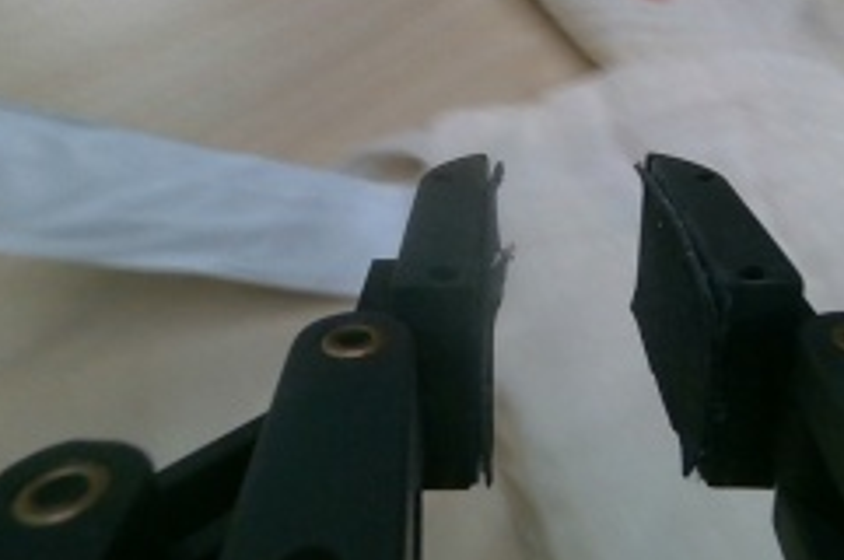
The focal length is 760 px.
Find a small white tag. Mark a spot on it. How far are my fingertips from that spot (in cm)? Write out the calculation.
Where the fingertips would meet: pixel (558, 222), depth ≈ 11.4 cm
Small white tag: pixel (78, 194), depth ≈ 15.4 cm
Ahead = object depth - fingertip depth = 15.4 - 11.4 = 4.0 cm
Right of the fingertips ≈ -9.4 cm
Down from the fingertips ≈ -0.3 cm
Straight-line distance = sqrt(ahead^2 + right^2 + down^2) = sqrt(4.0^2 + (-9.4)^2 + (-0.3)^2) = 10.2 cm
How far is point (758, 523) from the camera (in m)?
0.150
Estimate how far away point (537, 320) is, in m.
0.167
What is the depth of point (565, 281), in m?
0.173
